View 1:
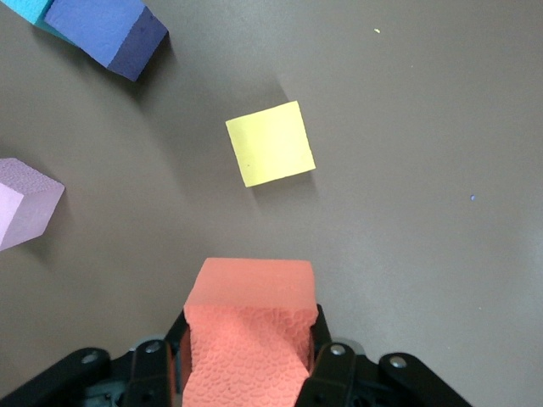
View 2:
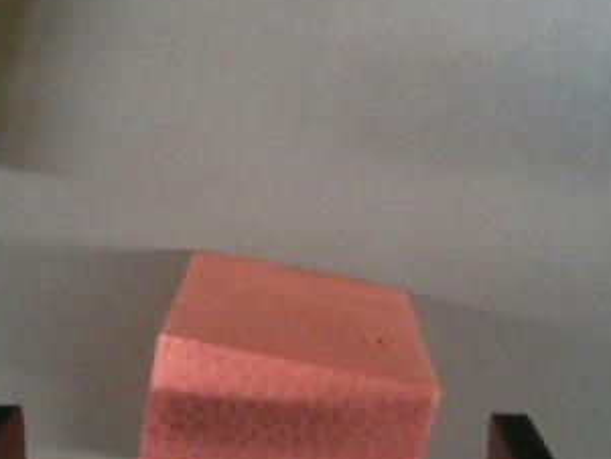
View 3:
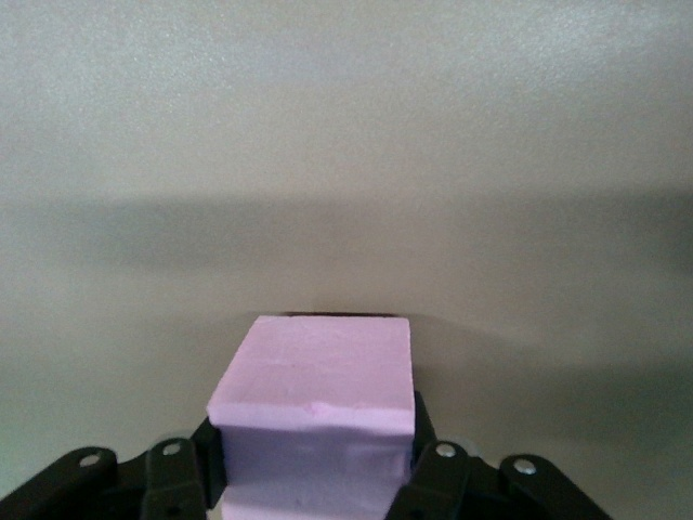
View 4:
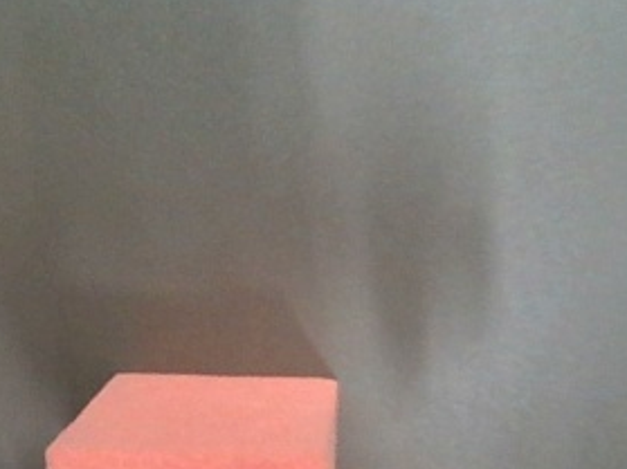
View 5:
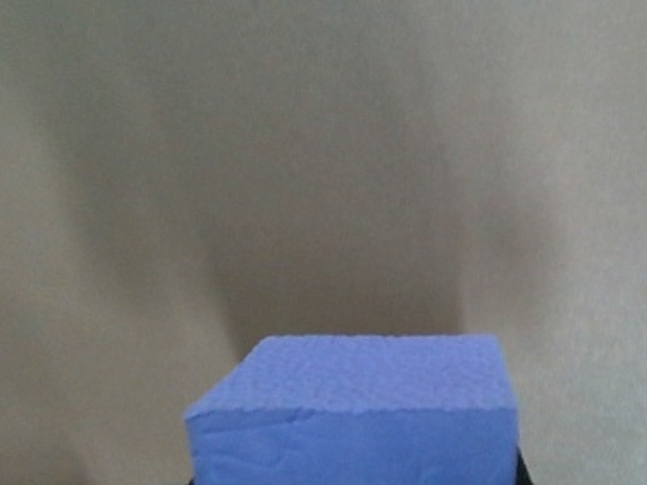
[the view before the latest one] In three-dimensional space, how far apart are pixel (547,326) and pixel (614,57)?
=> 0.069 meters
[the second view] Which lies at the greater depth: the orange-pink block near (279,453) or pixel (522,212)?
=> pixel (522,212)
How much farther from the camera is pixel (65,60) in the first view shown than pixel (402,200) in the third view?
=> 0.160 meters
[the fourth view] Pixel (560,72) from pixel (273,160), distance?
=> 0.074 meters
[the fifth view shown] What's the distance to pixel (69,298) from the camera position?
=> 0.224 meters
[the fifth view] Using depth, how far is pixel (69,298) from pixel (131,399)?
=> 0.038 meters
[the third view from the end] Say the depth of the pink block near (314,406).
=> 0.119 meters
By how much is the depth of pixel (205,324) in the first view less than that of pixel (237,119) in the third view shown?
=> 0.028 meters
